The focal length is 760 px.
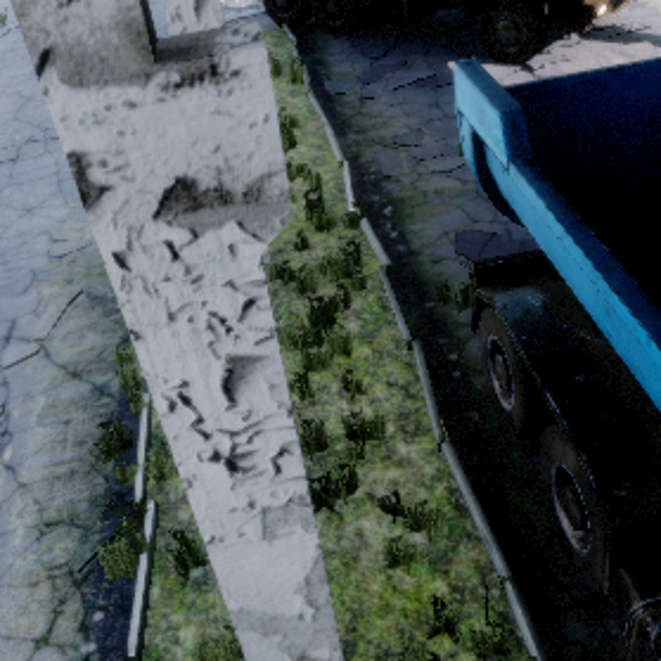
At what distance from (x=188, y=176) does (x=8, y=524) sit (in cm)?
576

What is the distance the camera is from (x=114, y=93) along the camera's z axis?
250 centimetres

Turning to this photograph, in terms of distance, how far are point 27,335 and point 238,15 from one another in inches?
490

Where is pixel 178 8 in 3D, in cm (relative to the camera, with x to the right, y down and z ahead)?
(-164, -349, 796)

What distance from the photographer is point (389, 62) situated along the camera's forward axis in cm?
1522

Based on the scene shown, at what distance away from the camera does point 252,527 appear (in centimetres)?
405

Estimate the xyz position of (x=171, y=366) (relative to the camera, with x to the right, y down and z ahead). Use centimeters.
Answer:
(-69, 15, 328)

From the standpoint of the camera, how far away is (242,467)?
3.76m

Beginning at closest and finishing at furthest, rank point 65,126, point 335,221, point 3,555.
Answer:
point 65,126
point 3,555
point 335,221

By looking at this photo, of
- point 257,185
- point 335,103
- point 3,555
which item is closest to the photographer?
point 257,185

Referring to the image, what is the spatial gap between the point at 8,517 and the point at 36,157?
8428 millimetres

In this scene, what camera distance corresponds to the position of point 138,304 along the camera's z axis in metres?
3.05

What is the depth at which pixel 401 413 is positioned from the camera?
7.83 m

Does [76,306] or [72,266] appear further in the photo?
[72,266]

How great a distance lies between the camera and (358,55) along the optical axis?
51.6ft

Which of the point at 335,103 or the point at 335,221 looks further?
the point at 335,103

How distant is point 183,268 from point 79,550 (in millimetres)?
4809

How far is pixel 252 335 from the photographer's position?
10.7 feet

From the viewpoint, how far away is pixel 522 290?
6861 millimetres

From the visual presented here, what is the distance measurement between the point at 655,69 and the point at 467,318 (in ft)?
10.9

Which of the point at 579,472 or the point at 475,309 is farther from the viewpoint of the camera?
the point at 475,309

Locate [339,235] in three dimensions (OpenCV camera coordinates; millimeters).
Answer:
(116, -1340, 10505)

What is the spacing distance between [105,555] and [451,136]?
8.68 m
